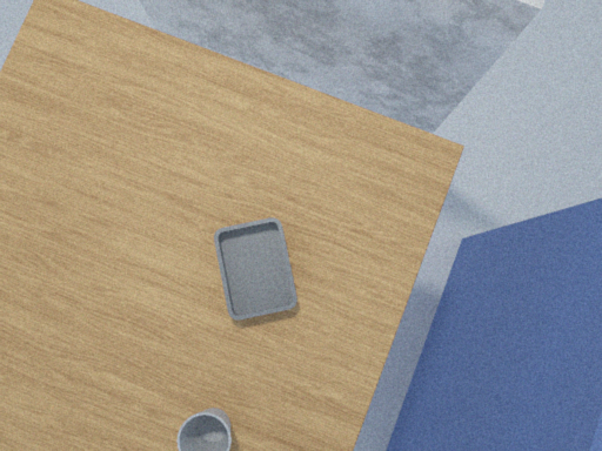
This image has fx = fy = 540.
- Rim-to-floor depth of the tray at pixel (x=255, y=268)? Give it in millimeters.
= 26
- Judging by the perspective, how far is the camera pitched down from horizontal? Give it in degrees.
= 84
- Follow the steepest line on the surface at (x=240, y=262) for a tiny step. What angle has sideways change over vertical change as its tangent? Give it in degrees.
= 90
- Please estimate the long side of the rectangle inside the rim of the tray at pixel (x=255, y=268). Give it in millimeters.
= 136
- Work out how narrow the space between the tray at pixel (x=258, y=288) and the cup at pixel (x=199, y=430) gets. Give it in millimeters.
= 141
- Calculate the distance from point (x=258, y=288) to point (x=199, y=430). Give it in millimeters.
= 244
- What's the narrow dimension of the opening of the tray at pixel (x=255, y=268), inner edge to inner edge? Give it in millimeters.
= 98
